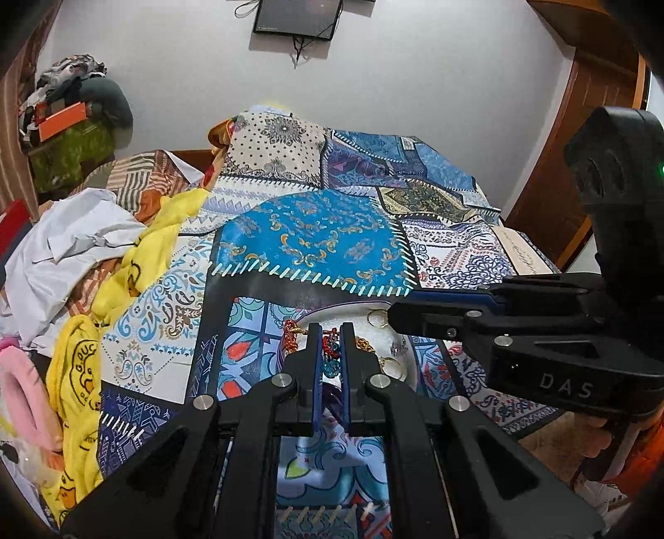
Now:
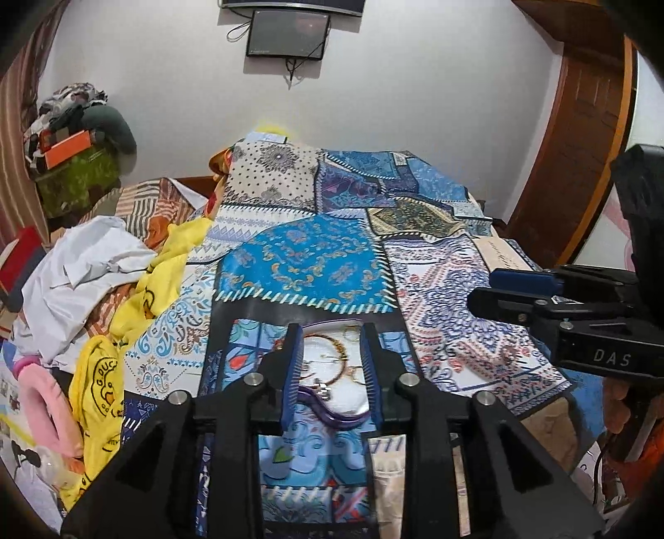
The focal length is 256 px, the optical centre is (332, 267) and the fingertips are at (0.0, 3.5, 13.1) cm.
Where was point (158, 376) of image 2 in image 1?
[140, 365]
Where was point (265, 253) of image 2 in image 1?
[273, 223]
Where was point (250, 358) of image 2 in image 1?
[253, 346]
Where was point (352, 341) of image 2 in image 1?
[377, 328]
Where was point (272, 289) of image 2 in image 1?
[281, 263]
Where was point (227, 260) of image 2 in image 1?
[227, 228]
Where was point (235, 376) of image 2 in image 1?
[235, 368]
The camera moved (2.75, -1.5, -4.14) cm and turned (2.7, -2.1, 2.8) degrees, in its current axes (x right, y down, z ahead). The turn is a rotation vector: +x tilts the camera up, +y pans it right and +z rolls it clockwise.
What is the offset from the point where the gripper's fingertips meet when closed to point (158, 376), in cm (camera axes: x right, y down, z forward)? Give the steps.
Same point in image 1: (140, 365)
Lens distortion: too large to triangulate
Estimated depth: about 21.5 cm
Right of the camera: about -19.3 cm
Down from the camera: about 12.1 cm
Offset = (right, down, depth) - fingertips = (-19.3, 12.1, 21.5) - (0.0, 3.5, 13.1) = (-19.3, 8.6, 8.4) cm
Between the fingers? no
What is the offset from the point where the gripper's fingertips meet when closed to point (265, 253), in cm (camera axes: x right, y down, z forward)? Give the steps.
Same point in image 1: (273, 223)
Lens distortion: small
With the camera's turn undone = (273, 223) rotated by (-2.7, 2.1, -2.8) degrees = (281, 238)
Shift in x = 281 - 265 = 16 px
Pixels from centre = 281 - 332 = -51 px
Depth = (focal length * move right - pixels from centre * move ahead) / shift = (256 * 2.75 - (-51) * (-4.14)) / 16 = (704 - 211.14) / 16 = 492.86 / 16 = 30.8 cm
Right of the camera: about -8.3 cm
Down from the camera: about -1.7 cm
Offset = (right, down, depth) - fingertips = (-8.3, -1.7, 30.8) - (0.0, 3.5, 13.1) = (-8.3, -5.2, 17.7) cm
Between the fingers? no
